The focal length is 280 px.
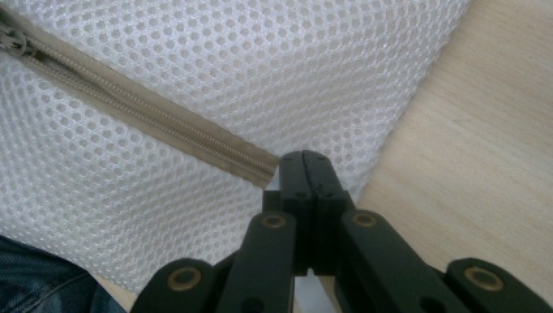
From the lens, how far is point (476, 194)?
0.10 metres

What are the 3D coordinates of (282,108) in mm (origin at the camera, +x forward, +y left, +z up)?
(115, -3, 19)

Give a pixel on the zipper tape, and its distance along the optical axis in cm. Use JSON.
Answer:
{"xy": [197, 138], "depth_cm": 11.7}

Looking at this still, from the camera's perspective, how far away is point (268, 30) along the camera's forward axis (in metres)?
0.11

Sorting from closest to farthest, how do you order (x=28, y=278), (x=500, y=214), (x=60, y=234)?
(x=500, y=214) < (x=60, y=234) < (x=28, y=278)

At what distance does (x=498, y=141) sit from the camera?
0.328 feet

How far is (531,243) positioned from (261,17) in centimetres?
12.8

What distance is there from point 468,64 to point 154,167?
128 mm

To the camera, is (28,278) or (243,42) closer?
(243,42)

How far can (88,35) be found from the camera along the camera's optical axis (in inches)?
4.47

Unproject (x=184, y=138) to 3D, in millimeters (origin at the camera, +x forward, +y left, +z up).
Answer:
(118, 38, 7)

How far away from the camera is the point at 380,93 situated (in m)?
0.11

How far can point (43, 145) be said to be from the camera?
0.12m

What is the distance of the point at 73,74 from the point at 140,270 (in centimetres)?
8.6

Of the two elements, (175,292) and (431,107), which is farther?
(431,107)

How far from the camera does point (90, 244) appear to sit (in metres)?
0.12

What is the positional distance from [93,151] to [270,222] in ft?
0.29

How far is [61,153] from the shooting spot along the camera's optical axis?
117 mm
